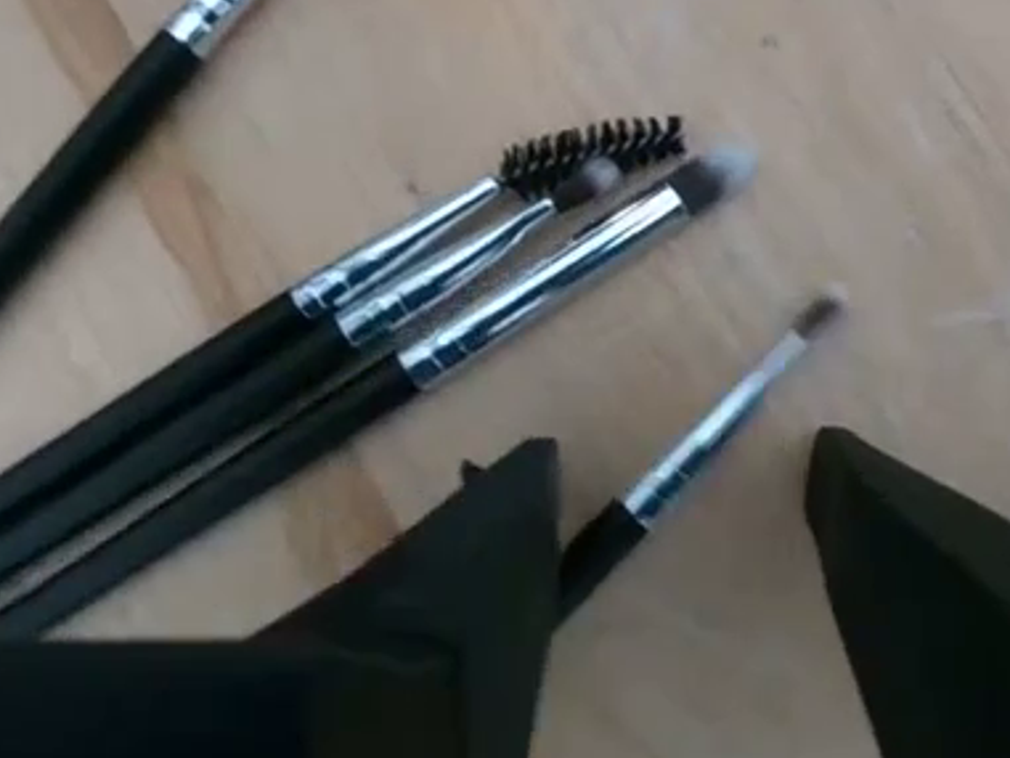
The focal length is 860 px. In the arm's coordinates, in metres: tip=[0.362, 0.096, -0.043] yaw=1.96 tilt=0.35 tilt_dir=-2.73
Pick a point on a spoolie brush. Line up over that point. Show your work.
Spoolie brush: at (555, 173)
Going straight down, the gripper lands at: (679, 462)
Offset right in the picture ≈ -0.016 m
Offset up in the picture ≈ 0.038 m
Picture right, in the arm's axes = (cos(yaw), sin(yaw)) = (cos(1.96), sin(1.96)) = (-0.379, 0.925)
Picture up, in the arm's axes = (-sin(yaw), cos(yaw)) = (-0.925, -0.379)
Move = offset right × picture right + offset up × picture up = -0.016 × (-0.379, 0.925) + 0.038 × (-0.925, -0.379) = (-0.029, -0.029) m
New position = tip + move = (0.362, 0.096) + (-0.029, -0.029) = (0.333, 0.067) m
Length of the move = √((-0.029)² + (-0.029)²) = 0.041 m
Lined up before the move (within 0.02 m)? 0.041 ≥ 0.02, so no
